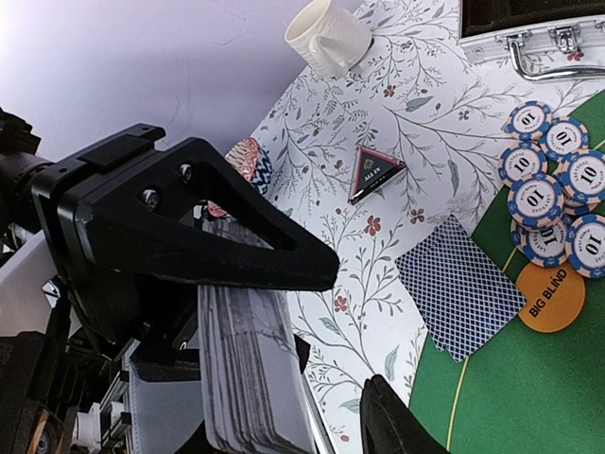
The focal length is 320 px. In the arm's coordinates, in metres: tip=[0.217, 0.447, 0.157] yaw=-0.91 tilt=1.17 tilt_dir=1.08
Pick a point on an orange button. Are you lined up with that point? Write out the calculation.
Orange button: pixel (553, 290)
Going straight down, the gripper lands at: (308, 390)
Offset right in the image ≈ 0.076 m
Offset up in the image ≈ 0.040 m
Image right, in the arm's axes = (cos(yaw), sin(yaw)) = (cos(-0.91), sin(-0.91)) = (0.614, -0.790)
Image up, in the arm's axes = (-sin(yaw), cos(yaw)) = (0.790, 0.614)
Move = offset right · image right + offset up · image up = 0.076 · (0.614, -0.790) + 0.040 · (0.790, 0.614) = (0.078, -0.035) m
Goal = tip + move = (0.217, 0.447) + (0.078, -0.035) = (0.295, 0.412) m
Length of the move = √(0.078² + (-0.035)²) = 0.085 m
Lined up (within 0.02 m)? 0.085 ≥ 0.02, so no
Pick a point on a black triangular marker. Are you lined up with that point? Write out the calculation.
Black triangular marker: pixel (376, 167)
Going straight down, the gripper lands at: (308, 390)
Offset right in the image ≈ -0.034 m, after correcting for the viewing angle (in raw pixels, the point is right of the landing spot)
Offset up in the image ≈ 0.200 m
Image right, in the arm's axes = (cos(yaw), sin(yaw)) = (cos(-0.91), sin(-0.91)) = (0.614, -0.790)
Image up, in the arm's axes = (-sin(yaw), cos(yaw)) = (0.790, 0.614)
Move = offset right · image right + offset up · image up = -0.034 · (0.614, -0.790) + 0.200 · (0.790, 0.614) = (0.137, 0.150) m
Goal = tip + move = (0.217, 0.447) + (0.137, 0.150) = (0.354, 0.597) m
Length of the move = √(0.137² + 0.150²) = 0.203 m
Lined up (within 0.02 m)? 0.203 ≥ 0.02, so no
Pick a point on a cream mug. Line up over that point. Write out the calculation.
Cream mug: pixel (328, 37)
Going straight down, the gripper lands at: (308, 390)
Offset right in the image ≈ -0.027 m, after correcting for the viewing angle (in raw pixels, the point is right of the landing spot)
Offset up in the image ≈ 0.391 m
Image right, in the arm's axes = (cos(yaw), sin(yaw)) = (cos(-0.91), sin(-0.91)) = (0.614, -0.790)
Image up, in the arm's axes = (-sin(yaw), cos(yaw)) = (0.790, 0.614)
Move = offset right · image right + offset up · image up = -0.027 · (0.614, -0.790) + 0.391 · (0.790, 0.614) = (0.292, 0.261) m
Goal = tip + move = (0.217, 0.447) + (0.292, 0.261) = (0.509, 0.708) m
Length of the move = √(0.292² + 0.261²) = 0.392 m
Lined up to begin with (within 0.02 m)? 0.392 ≥ 0.02, so no
